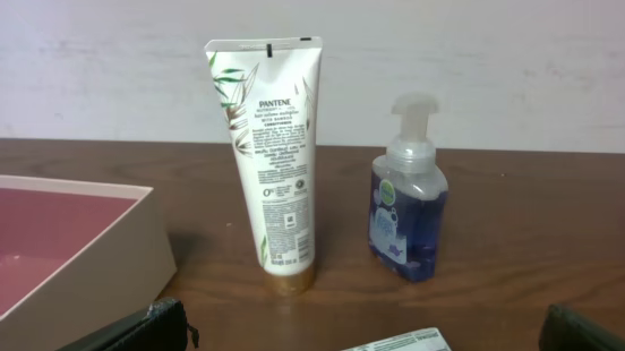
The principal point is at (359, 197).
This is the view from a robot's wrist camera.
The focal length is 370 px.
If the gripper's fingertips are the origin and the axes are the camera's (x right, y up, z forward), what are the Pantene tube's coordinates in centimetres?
[-6.2, 12.0, 14.8]

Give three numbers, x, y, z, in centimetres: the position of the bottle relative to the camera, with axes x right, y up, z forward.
[4.2, 0.3, 30.6]

